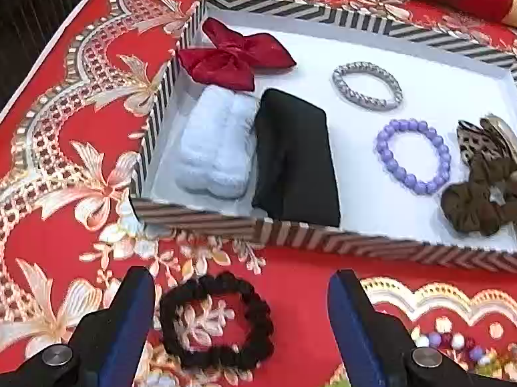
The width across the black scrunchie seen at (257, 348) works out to 6.3 centimeters.
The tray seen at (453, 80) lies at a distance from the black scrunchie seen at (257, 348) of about 31.3 centimeters.
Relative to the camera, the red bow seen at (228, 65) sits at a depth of 30.4 centimeters.
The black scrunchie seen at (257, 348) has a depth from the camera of 21.9 centimeters.
